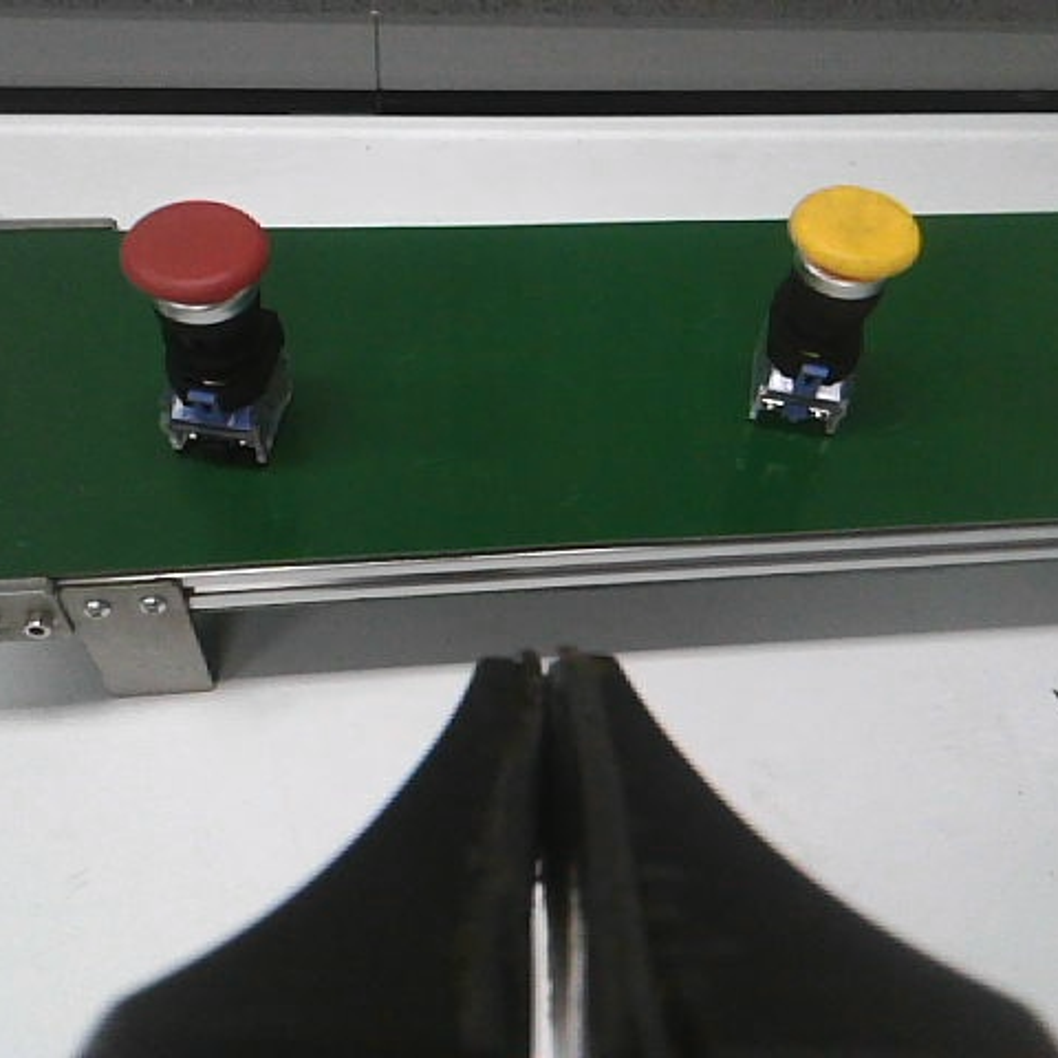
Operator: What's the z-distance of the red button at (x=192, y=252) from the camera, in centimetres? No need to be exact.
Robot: 29 centimetres
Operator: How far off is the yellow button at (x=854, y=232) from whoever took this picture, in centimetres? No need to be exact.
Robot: 31 centimetres
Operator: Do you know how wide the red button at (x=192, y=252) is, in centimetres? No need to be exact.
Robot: 4 centimetres
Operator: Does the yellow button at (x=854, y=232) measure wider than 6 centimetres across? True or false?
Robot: false
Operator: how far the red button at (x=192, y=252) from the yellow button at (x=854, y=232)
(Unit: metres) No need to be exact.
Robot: 0.18 metres
